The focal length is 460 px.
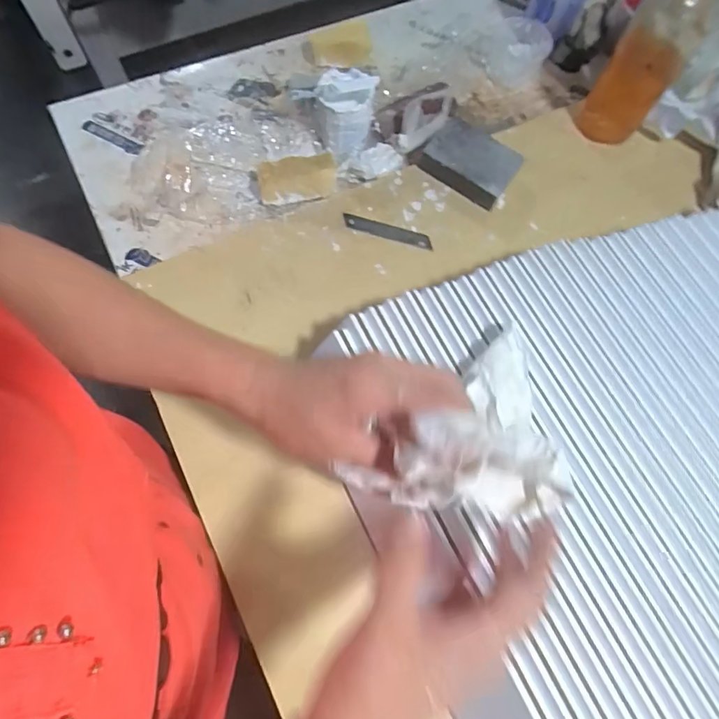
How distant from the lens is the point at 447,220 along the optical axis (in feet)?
1.67

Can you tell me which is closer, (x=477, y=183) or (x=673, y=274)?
(x=673, y=274)

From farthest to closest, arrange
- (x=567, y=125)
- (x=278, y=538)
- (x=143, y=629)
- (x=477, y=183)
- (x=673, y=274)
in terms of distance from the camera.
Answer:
(x=567, y=125)
(x=477, y=183)
(x=673, y=274)
(x=278, y=538)
(x=143, y=629)

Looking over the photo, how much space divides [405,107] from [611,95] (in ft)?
0.73

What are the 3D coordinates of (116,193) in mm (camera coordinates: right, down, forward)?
(-269, -184, 508)

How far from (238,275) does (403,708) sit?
15.08 inches

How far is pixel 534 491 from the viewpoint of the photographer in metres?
0.24

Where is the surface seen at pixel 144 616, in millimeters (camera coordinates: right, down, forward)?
(-118, 141, 253)

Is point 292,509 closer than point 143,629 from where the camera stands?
No

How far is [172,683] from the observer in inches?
12.03

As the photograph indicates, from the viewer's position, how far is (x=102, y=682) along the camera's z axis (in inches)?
7.89

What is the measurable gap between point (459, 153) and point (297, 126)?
0.20m

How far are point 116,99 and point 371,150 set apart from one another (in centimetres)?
32.0

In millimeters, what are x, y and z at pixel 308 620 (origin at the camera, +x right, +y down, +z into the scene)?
(-40, 206, 362)

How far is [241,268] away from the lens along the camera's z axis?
18.39 inches

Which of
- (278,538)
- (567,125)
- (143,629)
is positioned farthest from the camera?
(567,125)

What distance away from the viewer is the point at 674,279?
425 mm

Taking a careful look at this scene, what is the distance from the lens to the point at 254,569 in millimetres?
376

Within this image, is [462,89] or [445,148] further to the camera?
[462,89]

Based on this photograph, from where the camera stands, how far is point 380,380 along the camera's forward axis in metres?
0.26

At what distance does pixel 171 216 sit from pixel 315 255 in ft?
0.55

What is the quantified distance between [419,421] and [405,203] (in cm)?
33.9

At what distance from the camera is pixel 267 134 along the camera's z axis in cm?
55.2
